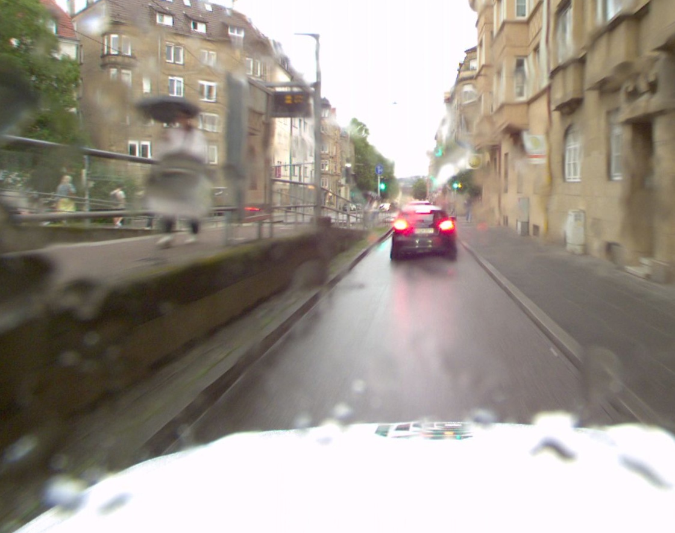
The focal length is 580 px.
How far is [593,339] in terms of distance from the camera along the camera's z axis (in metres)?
5.76

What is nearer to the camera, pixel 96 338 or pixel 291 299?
pixel 96 338

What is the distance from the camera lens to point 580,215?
47.1 feet

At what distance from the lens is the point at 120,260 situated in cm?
603

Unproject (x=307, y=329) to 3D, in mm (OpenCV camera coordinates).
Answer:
(-298, 719, 7232)

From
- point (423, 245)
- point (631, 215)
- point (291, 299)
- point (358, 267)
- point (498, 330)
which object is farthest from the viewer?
point (423, 245)

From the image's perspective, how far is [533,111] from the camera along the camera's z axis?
20888mm

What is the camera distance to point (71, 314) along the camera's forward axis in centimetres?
366

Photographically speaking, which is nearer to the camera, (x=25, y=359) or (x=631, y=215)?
(x=25, y=359)

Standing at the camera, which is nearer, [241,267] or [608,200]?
[241,267]

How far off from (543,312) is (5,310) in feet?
19.3

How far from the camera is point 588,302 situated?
25.6 ft

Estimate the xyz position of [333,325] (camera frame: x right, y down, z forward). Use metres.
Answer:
(0.01, 0.70, 7.40)

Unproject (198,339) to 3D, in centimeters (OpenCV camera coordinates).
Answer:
(-128, 67, 599)

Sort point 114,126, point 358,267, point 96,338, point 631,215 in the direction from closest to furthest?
point 96,338 < point 631,215 < point 358,267 < point 114,126

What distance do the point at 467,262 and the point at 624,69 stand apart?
19.1 feet

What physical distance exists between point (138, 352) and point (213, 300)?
1570 millimetres

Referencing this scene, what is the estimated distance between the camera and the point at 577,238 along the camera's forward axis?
14443 millimetres

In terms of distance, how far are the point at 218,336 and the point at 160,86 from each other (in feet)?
195

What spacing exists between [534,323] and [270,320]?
3.16m

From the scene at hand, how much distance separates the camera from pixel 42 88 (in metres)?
33.6

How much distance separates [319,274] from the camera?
11.3m

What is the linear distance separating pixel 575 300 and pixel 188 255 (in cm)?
515
